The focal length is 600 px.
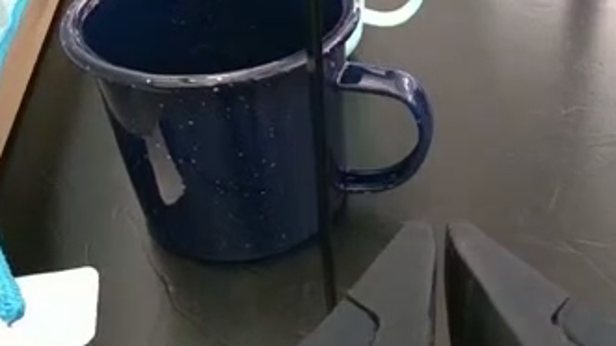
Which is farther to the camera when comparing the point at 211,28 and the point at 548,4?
the point at 548,4

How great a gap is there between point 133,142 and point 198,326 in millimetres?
69

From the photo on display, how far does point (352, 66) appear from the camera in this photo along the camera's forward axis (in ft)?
0.734

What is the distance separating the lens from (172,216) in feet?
0.769

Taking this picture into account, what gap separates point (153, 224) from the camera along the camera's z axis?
0.816 feet

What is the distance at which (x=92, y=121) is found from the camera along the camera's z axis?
32.0cm

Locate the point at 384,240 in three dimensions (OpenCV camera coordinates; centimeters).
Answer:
(3.2, 2.8, 24.9)

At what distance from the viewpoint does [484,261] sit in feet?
0.277

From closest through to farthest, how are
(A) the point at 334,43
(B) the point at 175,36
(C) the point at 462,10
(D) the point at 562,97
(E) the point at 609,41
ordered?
(A) the point at 334,43 → (B) the point at 175,36 → (D) the point at 562,97 → (E) the point at 609,41 → (C) the point at 462,10

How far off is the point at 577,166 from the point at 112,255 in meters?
0.209

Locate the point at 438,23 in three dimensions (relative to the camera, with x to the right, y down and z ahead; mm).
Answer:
(85, -98, 383)

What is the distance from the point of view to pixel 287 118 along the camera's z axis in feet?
0.666

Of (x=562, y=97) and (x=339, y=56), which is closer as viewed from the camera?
(x=339, y=56)

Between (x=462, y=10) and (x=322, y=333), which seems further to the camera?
(x=462, y=10)

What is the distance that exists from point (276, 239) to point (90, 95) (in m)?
0.159

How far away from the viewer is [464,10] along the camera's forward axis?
1.296 feet

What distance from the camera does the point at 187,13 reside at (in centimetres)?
26.0

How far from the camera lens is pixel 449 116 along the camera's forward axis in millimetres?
309

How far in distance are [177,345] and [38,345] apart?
4.8cm

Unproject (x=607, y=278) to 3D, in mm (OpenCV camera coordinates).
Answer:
(118, 42, 226)

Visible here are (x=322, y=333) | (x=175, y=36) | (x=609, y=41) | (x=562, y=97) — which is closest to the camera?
(x=322, y=333)

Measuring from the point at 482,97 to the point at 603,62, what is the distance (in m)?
0.087

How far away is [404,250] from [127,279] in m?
0.175
